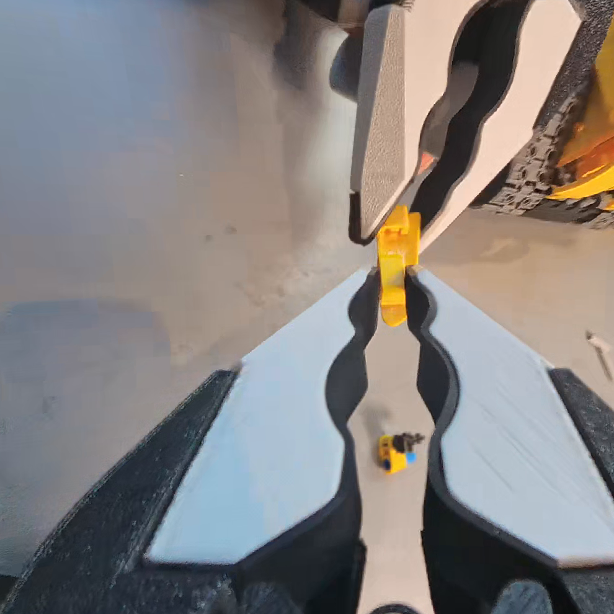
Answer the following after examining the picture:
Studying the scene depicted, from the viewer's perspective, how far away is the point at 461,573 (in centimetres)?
7.1

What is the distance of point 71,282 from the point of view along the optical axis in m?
0.17

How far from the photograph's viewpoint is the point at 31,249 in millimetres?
168

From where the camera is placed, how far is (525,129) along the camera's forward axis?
0.16 meters

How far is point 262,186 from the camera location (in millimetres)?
214

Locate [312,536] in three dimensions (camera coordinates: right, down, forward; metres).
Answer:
(0.002, 0.031, 0.068)

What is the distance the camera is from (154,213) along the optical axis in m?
0.19

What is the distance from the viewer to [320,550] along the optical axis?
0.228 feet

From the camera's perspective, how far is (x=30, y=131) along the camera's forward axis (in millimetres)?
177

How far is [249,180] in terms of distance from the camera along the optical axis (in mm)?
212
